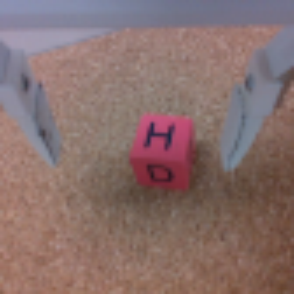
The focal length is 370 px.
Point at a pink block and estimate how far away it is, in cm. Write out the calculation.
Pixel: (162, 152)
Opposite edges: (162, 117), (162, 187)
Span in pixels = 187 - 117 = 70 px
Physical span ≈ 4.6 cm
Distance from the camera = focal length · physical span / span in pixels = 370 · 4.6 / 70 = 24.3 cm
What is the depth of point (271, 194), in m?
0.234
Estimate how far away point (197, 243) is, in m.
0.222
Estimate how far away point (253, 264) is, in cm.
21.0
